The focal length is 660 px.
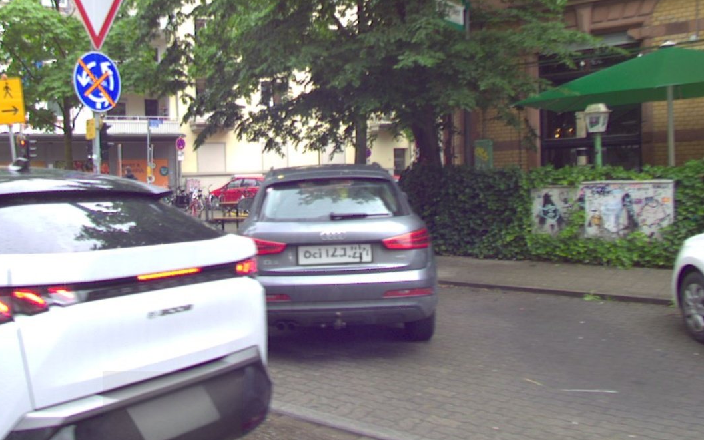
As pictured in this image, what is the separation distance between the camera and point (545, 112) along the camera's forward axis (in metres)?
13.9

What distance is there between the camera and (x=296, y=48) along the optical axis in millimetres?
8913

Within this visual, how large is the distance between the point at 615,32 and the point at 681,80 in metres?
3.89

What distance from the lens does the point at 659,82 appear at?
984 cm

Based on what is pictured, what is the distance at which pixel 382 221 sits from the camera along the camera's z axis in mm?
5435

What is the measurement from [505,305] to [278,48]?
418cm

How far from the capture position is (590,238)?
947 cm

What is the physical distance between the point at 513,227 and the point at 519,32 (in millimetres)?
2675

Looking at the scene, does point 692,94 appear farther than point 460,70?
Yes

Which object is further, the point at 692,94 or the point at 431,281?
the point at 692,94

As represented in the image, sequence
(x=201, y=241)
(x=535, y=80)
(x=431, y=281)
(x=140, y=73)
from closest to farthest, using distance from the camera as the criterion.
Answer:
1. (x=201, y=241)
2. (x=431, y=281)
3. (x=535, y=80)
4. (x=140, y=73)

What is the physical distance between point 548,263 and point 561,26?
10.1 feet

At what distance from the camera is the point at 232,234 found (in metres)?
3.15

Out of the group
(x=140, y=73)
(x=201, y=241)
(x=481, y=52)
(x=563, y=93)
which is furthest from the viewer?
(x=140, y=73)

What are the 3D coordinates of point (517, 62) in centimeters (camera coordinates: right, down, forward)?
(219, -207, 935)

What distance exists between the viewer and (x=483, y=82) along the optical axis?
8.94 meters

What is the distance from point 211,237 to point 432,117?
7.81 m

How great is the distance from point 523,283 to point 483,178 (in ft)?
8.19

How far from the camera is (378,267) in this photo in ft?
17.4

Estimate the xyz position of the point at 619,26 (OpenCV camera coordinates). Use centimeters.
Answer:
(484, -347, 1298)

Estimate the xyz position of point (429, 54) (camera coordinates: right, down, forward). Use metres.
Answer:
(0.93, -1.97, 8.30)

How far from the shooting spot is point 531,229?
9826 mm

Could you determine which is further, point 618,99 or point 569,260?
point 618,99
